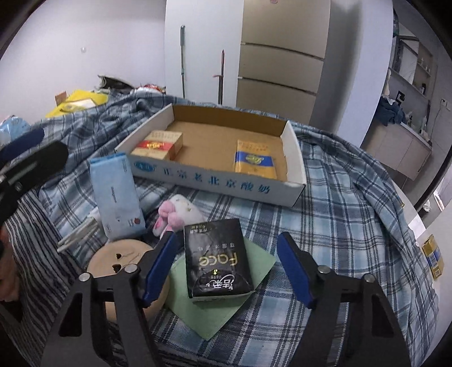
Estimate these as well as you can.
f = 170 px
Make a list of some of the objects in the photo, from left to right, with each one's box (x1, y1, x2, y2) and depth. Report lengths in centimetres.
round wooden disc: [87, 239, 169, 323]; 11.9 cm
light blue tissue pack: [90, 153, 146, 241]; 13.7 cm
shallow cardboard box: [116, 104, 306, 207]; 25.2 cm
beige red small box: [131, 130, 183, 160]; 23.2 cm
pink white plush toy: [153, 194, 206, 238]; 15.5 cm
green paper sheet: [166, 238, 276, 340]; 10.8 cm
black tissue pack: [184, 219, 254, 302]; 11.8 cm
yellow blue small box: [235, 140, 277, 179]; 23.3 cm

